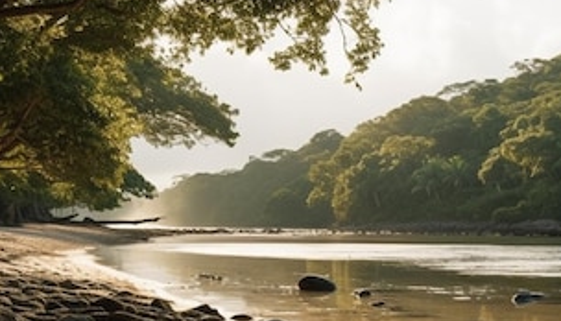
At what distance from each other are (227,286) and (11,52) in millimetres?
9461

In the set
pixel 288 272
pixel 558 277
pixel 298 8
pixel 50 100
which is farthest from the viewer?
pixel 288 272

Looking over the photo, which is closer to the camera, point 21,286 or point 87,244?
point 21,286

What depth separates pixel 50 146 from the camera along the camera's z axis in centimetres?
1875

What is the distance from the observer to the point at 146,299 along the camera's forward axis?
15666 millimetres

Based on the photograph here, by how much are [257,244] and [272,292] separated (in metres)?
38.6

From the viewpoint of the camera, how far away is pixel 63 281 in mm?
18072

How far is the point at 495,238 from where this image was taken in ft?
236

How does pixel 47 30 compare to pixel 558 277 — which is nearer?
pixel 47 30

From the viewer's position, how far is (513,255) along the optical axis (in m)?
39.1

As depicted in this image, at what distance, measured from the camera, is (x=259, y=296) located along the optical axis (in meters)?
19.0

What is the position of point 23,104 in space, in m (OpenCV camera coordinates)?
(-5.28, -1.15, 18.22)

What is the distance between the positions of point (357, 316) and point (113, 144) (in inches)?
277

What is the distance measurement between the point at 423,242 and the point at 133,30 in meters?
51.6

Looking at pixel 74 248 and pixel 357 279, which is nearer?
pixel 357 279

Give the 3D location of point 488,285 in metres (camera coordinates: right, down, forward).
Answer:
(5.17, 3.10, 21.11)

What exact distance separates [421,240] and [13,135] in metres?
55.6

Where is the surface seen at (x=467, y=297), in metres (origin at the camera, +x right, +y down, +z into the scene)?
(3.91, 2.87, 17.74)

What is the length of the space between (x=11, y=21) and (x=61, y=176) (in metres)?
6.20

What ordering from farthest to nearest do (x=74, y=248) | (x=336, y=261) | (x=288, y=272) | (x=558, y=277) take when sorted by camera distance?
1. (x=74, y=248)
2. (x=336, y=261)
3. (x=288, y=272)
4. (x=558, y=277)

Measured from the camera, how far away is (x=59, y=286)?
54.2 feet

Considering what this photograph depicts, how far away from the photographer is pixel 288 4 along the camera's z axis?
14400 mm

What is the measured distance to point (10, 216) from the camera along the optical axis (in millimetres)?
60746
